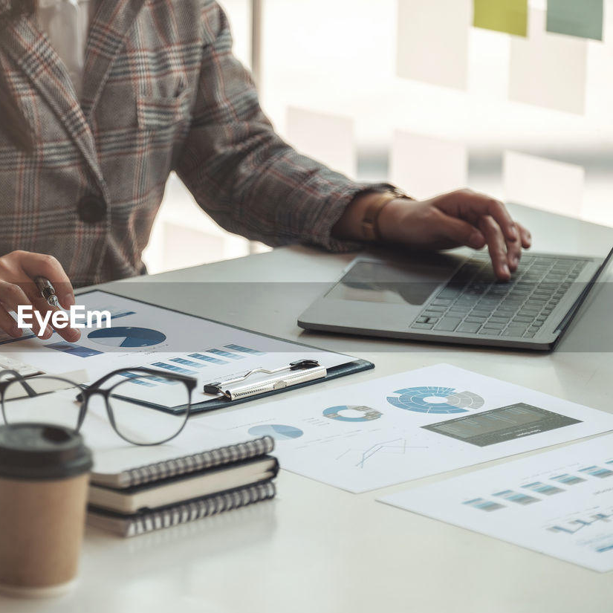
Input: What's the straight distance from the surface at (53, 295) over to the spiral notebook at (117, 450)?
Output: 0.320 m
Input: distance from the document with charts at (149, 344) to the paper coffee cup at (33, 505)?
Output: 0.429 m
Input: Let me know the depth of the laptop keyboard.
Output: 1.368 m
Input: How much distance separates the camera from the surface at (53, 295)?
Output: 1.246 m
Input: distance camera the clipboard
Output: 1.115 m
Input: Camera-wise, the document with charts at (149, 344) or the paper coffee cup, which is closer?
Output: the paper coffee cup
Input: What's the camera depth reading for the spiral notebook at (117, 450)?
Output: 0.945 m
